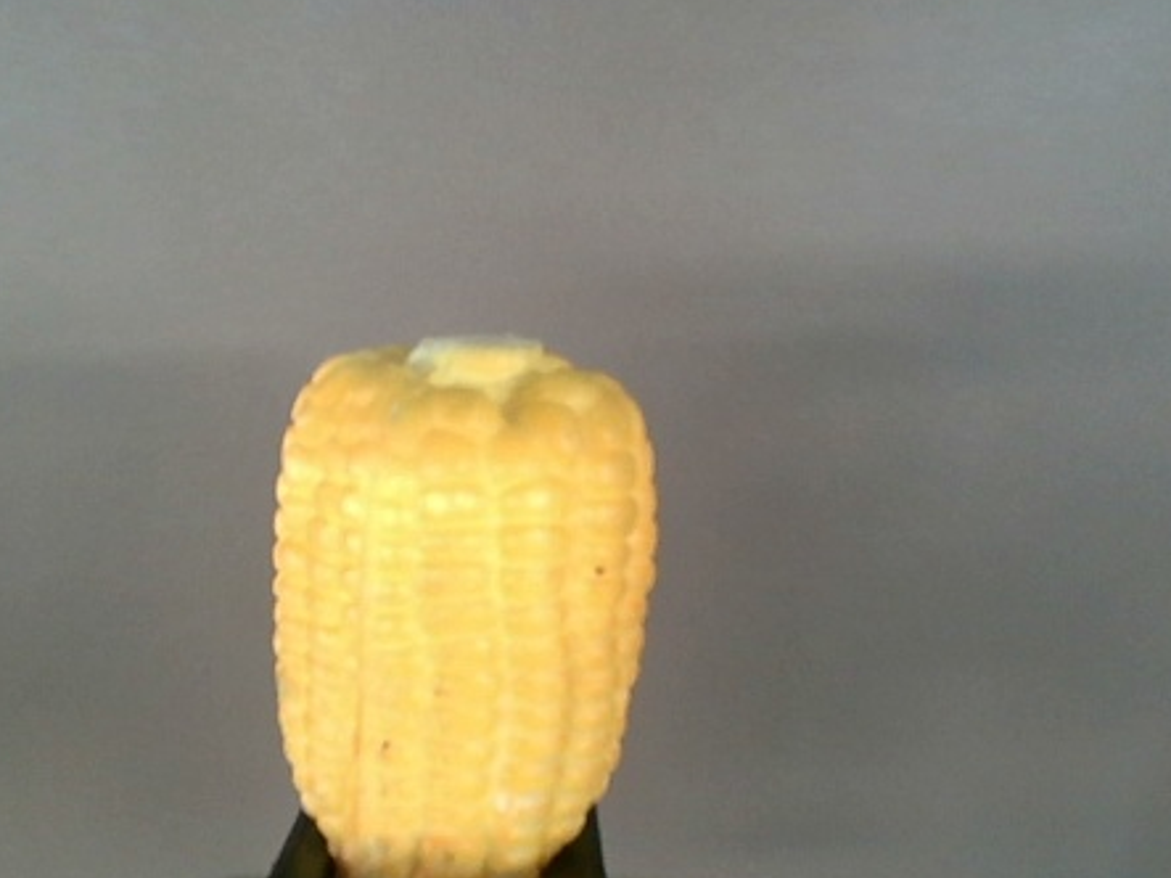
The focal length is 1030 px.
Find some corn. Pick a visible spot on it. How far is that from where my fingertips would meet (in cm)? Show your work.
Where the fingertips would meet: at (457, 842), depth ≈ 16.4 cm
Corn: at (469, 477), depth ≈ 11.4 cm
Forward = object depth − fingertip depth = 11.4 − 16.4 = -5.0 cm
Right of the fingertips ≈ 0.5 cm
Down from the fingertips ≈ -5.9 cm
Total distance = √(forward² + right² + down²) = √((-5.0)² + 0.5² + (-5.9)²) = 7.7 cm
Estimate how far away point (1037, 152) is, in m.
0.272
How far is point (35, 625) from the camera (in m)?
0.297
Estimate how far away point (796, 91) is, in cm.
26.5
